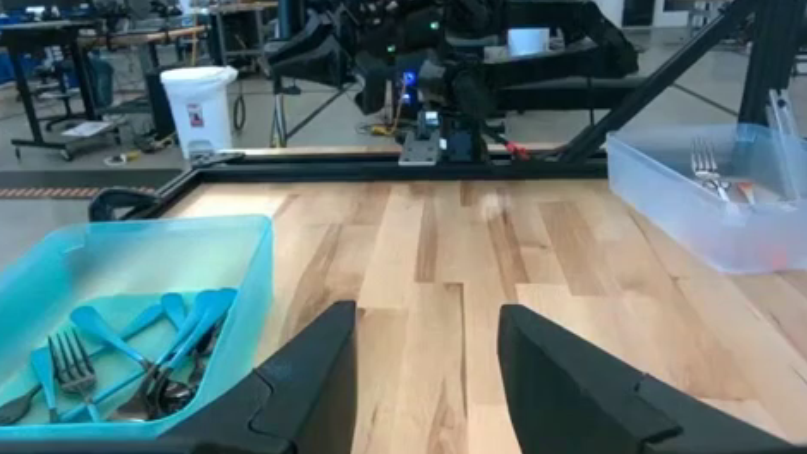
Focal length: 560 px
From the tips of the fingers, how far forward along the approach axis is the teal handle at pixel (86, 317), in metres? The teal handle at pixel (86, 317): 0.294 metres.
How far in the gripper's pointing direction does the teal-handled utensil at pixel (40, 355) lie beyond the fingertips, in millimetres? Roughly 242 millimetres ahead of the tips.
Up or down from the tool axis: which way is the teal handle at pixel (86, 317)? In gripper coordinates, the vertical direction toward the teal handle at pixel (86, 317) is down.
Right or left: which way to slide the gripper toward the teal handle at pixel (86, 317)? Left, no doubt.
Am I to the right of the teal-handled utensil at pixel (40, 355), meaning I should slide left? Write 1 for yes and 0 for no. 1
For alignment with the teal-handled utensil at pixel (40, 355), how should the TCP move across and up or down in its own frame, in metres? The gripper should go 0.253 metres left and 0.163 metres down.
